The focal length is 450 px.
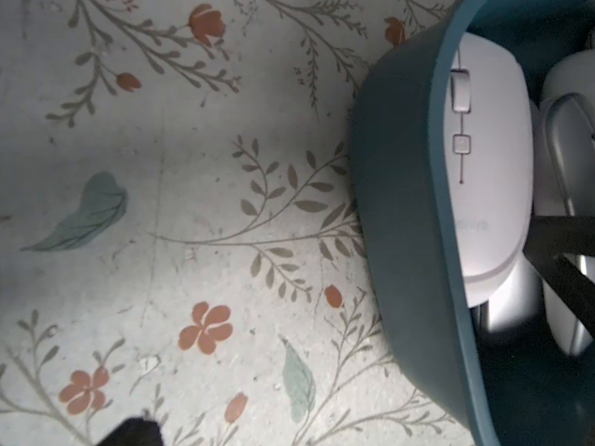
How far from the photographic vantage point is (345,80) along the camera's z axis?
0.171 m

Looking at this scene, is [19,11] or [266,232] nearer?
[19,11]

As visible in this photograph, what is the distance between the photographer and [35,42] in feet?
0.432

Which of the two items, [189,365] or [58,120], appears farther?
[189,365]

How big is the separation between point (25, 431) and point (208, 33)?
119 mm

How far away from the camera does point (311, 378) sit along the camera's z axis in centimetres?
17.7

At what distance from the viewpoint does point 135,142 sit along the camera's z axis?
144 mm

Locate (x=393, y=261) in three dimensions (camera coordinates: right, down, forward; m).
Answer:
(0.033, 0.012, 0.149)

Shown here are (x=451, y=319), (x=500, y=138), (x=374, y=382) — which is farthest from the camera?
(x=374, y=382)

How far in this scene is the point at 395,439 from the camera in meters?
0.197

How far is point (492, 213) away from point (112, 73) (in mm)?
126

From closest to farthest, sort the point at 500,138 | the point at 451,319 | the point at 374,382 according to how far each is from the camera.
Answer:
1. the point at 451,319
2. the point at 500,138
3. the point at 374,382

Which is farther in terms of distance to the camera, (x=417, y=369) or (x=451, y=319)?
(x=417, y=369)

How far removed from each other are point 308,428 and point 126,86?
12.9 centimetres

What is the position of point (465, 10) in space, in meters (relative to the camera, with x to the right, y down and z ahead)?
(0.045, -0.053, 0.110)

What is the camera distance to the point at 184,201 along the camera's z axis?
0.498 ft

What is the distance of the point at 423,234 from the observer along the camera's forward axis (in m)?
0.124

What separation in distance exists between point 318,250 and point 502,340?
98mm

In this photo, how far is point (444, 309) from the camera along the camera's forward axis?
0.124 m

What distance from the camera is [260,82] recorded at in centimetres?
15.8

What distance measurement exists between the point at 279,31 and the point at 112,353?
11.1 centimetres

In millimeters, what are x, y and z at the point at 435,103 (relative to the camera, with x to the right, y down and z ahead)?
(36, -29, 109)
